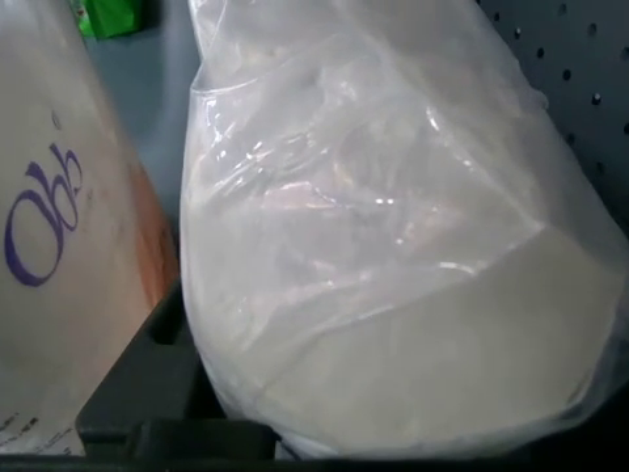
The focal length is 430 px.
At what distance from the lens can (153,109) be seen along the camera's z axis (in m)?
0.332

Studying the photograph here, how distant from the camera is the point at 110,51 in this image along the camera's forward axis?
386 mm

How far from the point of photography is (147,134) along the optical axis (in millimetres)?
315

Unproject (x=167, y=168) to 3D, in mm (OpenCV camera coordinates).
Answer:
(-99, -45, 293)

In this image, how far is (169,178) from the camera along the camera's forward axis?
0.946 feet

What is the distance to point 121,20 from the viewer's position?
0.375m

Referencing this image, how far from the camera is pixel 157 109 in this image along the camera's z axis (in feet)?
1.089

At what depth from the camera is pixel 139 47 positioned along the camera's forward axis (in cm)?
38.9

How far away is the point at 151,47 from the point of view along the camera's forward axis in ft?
1.277

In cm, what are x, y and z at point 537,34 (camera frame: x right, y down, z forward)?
(11.9, -10.7, 22.3)

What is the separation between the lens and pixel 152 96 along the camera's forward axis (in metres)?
0.343

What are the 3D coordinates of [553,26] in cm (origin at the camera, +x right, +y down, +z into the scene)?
(12.2, -10.6, 21.3)
